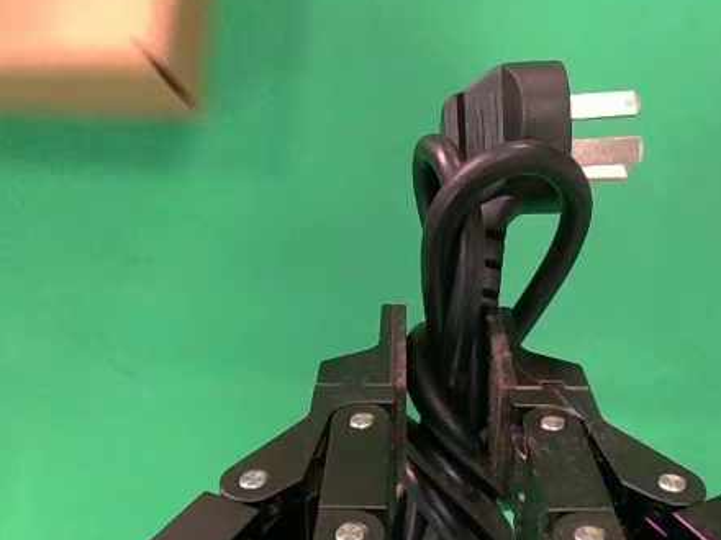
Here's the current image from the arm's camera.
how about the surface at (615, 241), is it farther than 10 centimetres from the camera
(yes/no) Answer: yes
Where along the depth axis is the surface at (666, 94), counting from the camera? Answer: 29.6 centimetres
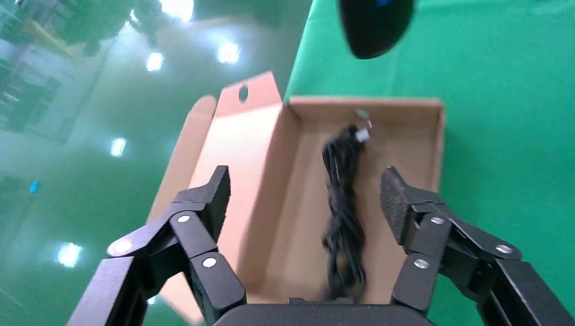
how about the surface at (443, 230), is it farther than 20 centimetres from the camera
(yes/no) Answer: no
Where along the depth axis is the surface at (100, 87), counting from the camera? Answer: 66.3 centimetres
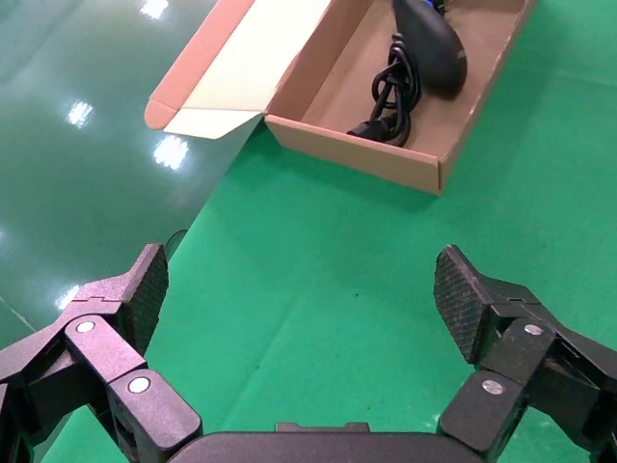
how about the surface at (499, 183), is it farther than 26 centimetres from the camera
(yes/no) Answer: yes
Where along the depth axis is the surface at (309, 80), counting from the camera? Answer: 45.3 centimetres
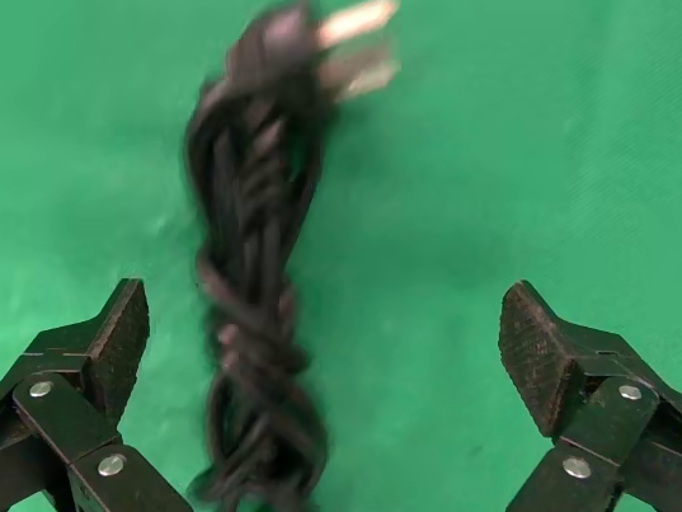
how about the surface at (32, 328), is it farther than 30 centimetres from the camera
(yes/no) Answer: no
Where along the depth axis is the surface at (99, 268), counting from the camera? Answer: 17.9 centimetres
